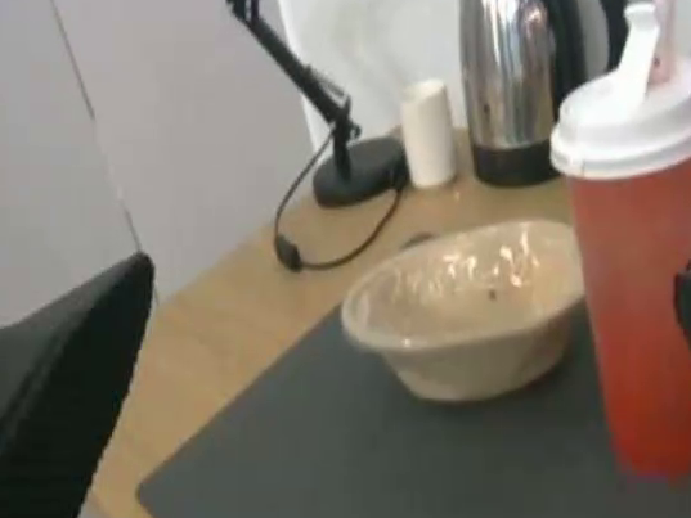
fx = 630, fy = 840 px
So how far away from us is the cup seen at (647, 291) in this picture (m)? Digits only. 0.367
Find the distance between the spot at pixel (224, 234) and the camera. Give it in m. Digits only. 1.316
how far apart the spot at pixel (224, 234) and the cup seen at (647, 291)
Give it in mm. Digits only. 1044
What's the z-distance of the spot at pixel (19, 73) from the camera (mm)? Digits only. 1102
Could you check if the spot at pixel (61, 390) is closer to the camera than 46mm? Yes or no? No
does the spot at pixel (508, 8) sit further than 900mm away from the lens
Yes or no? No
